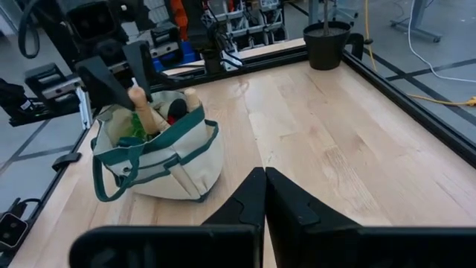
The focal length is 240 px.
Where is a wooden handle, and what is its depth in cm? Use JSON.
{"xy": [194, 104], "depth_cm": 32.8}
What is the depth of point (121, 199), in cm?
43.3
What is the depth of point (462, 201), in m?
0.32
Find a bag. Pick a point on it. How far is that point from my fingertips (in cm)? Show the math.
Where the fingertips would meet: at (262, 177), depth ≈ 10.9 cm
Bag: at (167, 167), depth ≈ 31.6 cm
Ahead = object depth - fingertip depth = 31.6 - 10.9 = 20.7 cm
Right of the fingertips ≈ -10.5 cm
Down from the fingertips ≈ 2.2 cm
Distance = √(ahead² + right² + down²) = √(20.7² + (-10.5)² + 2.2²) = 23.3 cm
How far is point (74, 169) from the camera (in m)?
0.52
